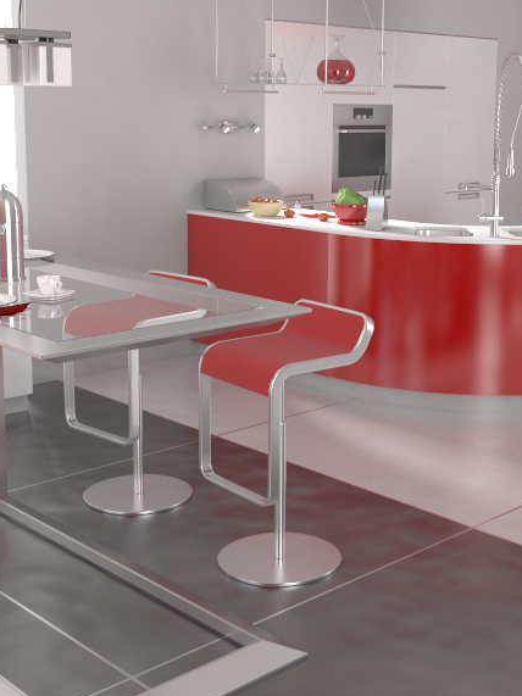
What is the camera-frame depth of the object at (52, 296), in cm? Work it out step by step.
Edges: (24, 294), (72, 295)
Physical size across the view ≈ 13.4 cm
Size in pixels = √((72 − 24)² + (295 − 294)²) = 48 px
Focal length ≈ 1080 px
Distance from the camera = focal length × physical size / size in pixels = 1080 × 13.4 / 48 = 301.5 cm
